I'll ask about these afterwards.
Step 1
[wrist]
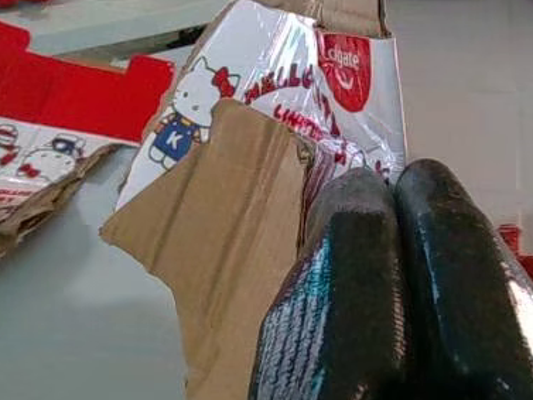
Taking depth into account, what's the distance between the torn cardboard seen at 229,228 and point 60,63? I get 21.3 centimeters.
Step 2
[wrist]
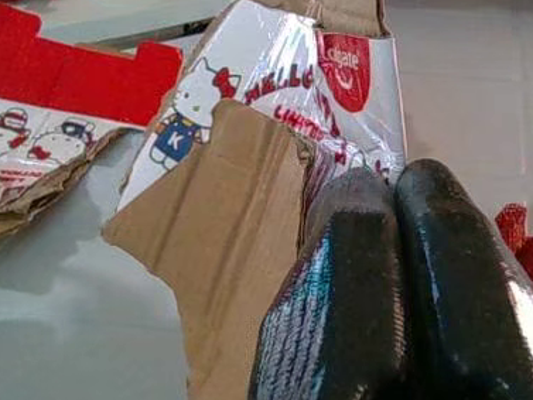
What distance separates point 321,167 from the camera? Roughly 14.3 centimeters.
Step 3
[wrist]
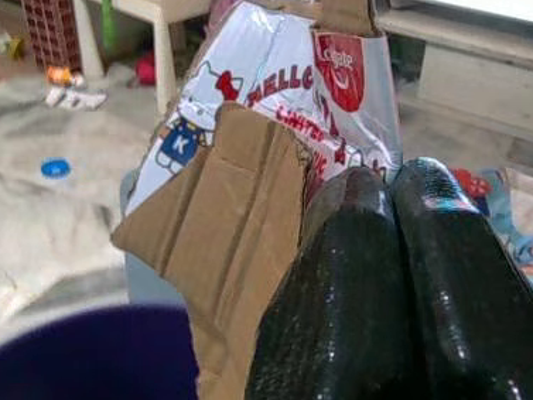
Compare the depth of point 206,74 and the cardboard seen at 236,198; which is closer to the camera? Should be the cardboard seen at 236,198.
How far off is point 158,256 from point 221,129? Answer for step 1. About 3.8 centimeters apart.
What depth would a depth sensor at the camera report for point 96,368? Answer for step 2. 21.6 centimeters or so.
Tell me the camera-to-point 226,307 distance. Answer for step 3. Its depth is about 15.7 centimeters.
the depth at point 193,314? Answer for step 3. 16.8 centimeters from the camera.
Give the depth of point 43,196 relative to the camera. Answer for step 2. Its depth is about 26.5 centimeters.
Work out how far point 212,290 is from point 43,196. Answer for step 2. Best guess: 13.1 centimeters.
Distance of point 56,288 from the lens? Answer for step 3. It's roughly 124.9 centimeters from the lens.
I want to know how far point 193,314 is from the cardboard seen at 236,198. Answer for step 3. I get 3.6 centimeters.
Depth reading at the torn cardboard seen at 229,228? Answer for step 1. 15.0 centimeters.
